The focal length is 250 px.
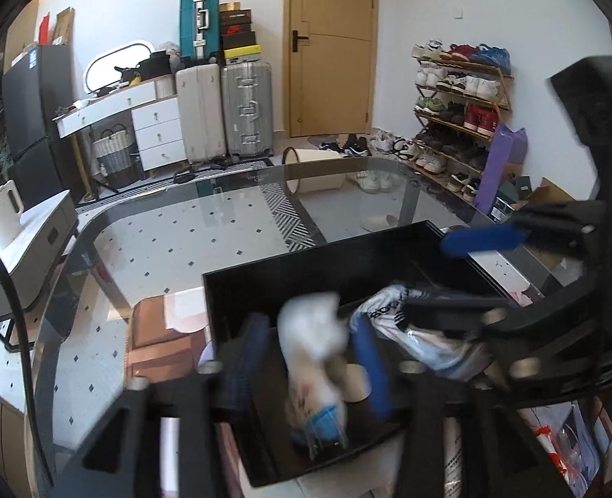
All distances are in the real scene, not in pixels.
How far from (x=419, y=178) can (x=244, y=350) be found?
1.646 feet

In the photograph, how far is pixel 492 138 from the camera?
996 mm

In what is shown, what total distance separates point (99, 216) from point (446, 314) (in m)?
0.54

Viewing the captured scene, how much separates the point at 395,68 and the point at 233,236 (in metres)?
2.38

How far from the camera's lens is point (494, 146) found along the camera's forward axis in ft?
3.25

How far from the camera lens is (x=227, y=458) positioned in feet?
0.38

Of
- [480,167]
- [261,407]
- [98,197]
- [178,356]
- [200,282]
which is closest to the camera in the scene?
[261,407]

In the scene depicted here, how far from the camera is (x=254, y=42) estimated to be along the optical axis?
51.95 inches

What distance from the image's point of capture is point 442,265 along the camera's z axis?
17.8cm

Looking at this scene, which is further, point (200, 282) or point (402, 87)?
point (402, 87)

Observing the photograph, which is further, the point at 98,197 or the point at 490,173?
the point at 98,197

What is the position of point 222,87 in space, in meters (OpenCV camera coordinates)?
(-0.567, -1.087, 1.380)

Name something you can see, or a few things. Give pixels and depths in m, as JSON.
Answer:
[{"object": "small white plush toy", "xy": [312, 350], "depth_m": 0.148}, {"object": "open black rectangular box", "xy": [312, 264], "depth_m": 0.170}]

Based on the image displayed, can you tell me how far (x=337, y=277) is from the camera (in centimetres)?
18.5

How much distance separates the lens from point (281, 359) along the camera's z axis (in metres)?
0.17

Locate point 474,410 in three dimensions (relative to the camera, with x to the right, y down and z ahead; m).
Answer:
(0.049, 0.047, 0.051)

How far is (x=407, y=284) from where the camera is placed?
0.671 feet

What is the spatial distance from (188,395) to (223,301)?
94 mm
